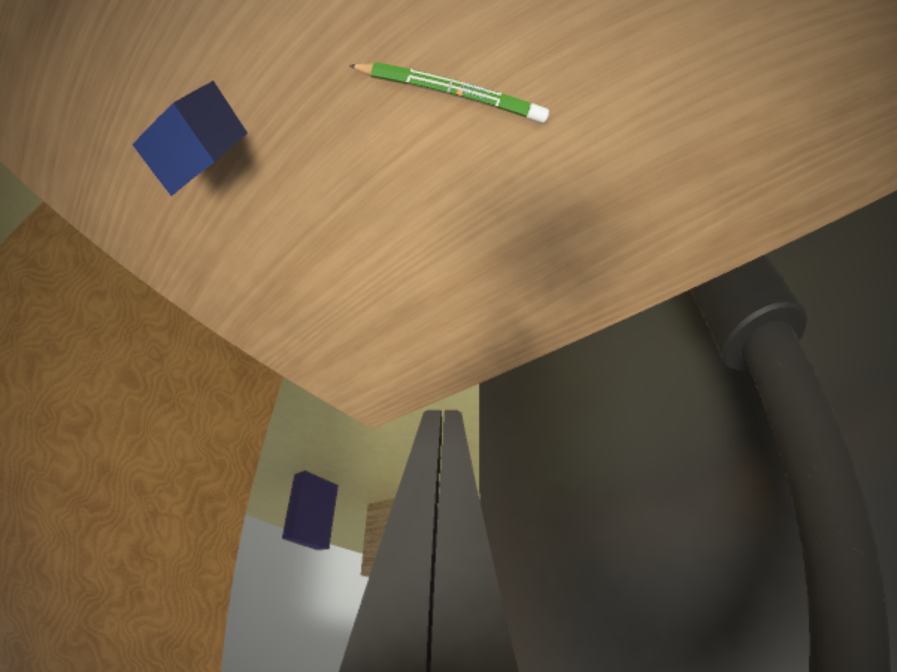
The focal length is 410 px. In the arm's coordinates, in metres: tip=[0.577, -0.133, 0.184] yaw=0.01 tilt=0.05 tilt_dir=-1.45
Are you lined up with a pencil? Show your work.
Pencil: pixel (454, 88)
Spot straight below the gripper: (458, 186)
Offset right in the image ≈ -0.001 m
Offset up in the image ≈ 0.060 m
Image right, in the arm's axes = (cos(yaw), sin(yaw)) = (cos(0.01), sin(0.01)) = (1.000, 0.010)
Image up, in the arm's axes = (-sin(yaw), cos(yaw)) = (-0.010, 1.000)
Move = offset right * image right + offset up * image up = -0.001 * (1.000, 0.010) + 0.060 * (-0.010, 1.000) = (-0.002, 0.060) m
New position = tip + move = (0.577, -0.133) + (-0.002, 0.060) = (0.575, -0.073) m
Length of the move = sqrt((-0.002)^2 + 0.060^2) = 0.060 m
Lined up (within 0.02 m)? 0.060 >= 0.02, so no
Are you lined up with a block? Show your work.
Block: pixel (190, 136)
Spot straight below the gripper: (458, 186)
Offset right in the image ≈ -0.130 m
Offset up in the image ≈ 0.064 m
Image right, in the arm's axes = (cos(yaw), sin(yaw)) = (cos(0.01), sin(0.01)) = (1.000, 0.010)
Image up, in the arm's axes = (-sin(yaw), cos(yaw)) = (-0.010, 1.000)
Move = offset right * image right + offset up * image up = -0.130 * (1.000, 0.010) + 0.064 * (-0.010, 1.000) = (-0.131, 0.063) m
New position = tip + move = (0.577, -0.133) + (-0.131, 0.063) = (0.446, -0.070) m
Length of the move = sqrt((-0.131)^2 + 0.063^2) = 0.145 m
Lined up (within 0.02 m)? 0.145 >= 0.02, so no
